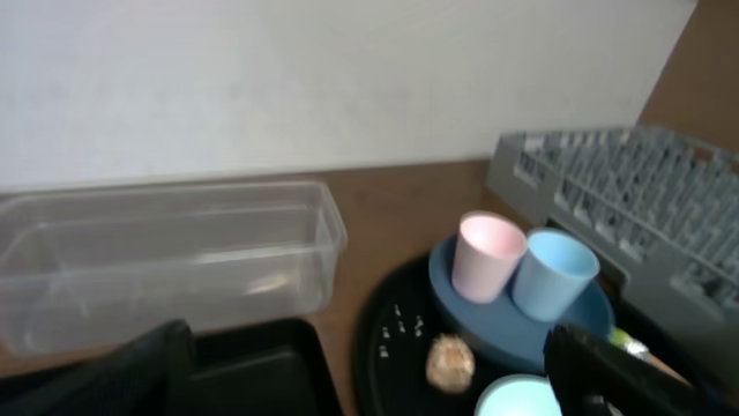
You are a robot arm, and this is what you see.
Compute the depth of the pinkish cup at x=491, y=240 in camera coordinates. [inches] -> about 17.6 in
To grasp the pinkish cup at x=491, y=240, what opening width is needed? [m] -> about 0.065 m
